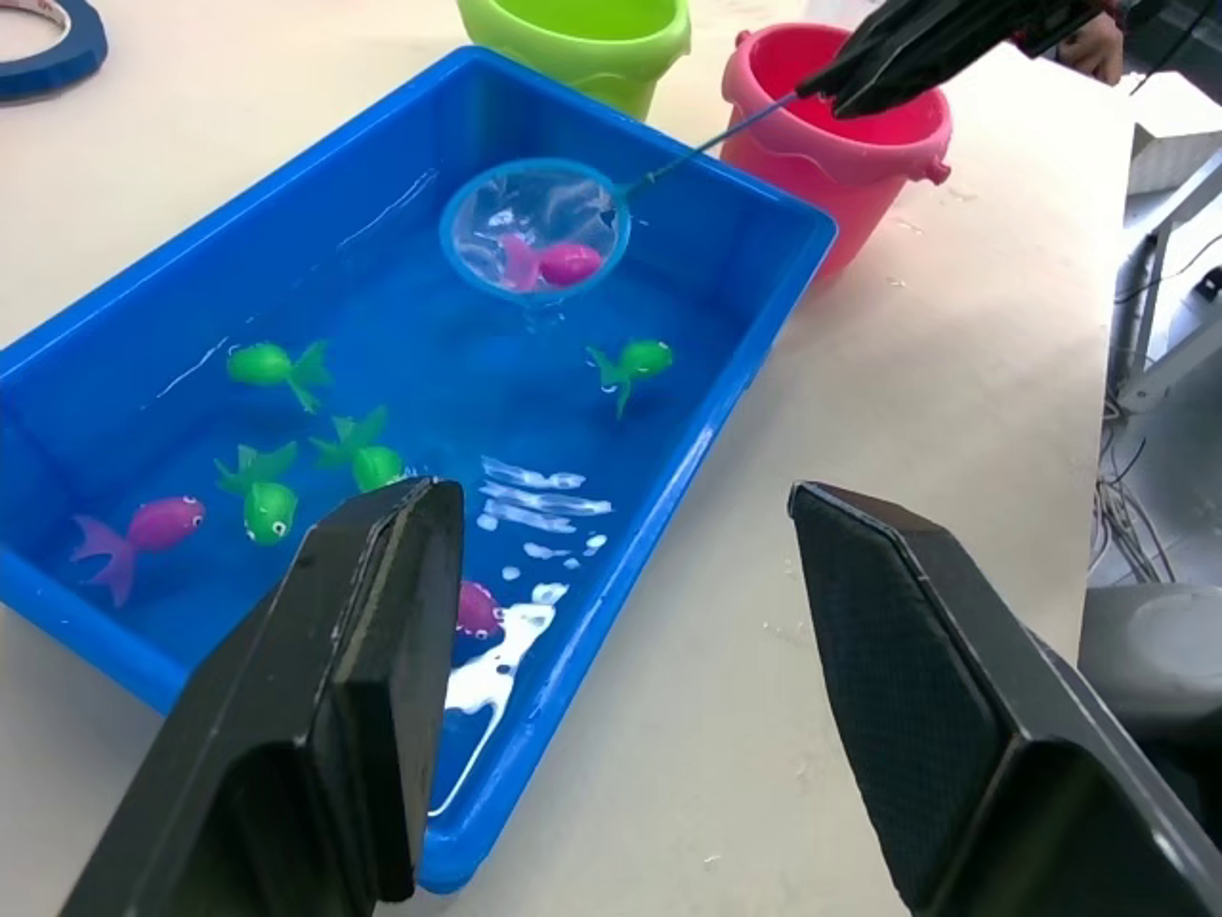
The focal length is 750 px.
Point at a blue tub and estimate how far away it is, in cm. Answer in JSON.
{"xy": [587, 486], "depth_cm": 28.7}
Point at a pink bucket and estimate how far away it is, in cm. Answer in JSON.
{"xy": [850, 167], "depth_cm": 33.1}
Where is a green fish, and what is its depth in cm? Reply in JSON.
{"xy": [270, 505], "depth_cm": 25.1}
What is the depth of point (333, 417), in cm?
28.5
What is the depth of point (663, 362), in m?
0.330
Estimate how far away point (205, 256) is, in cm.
24.5
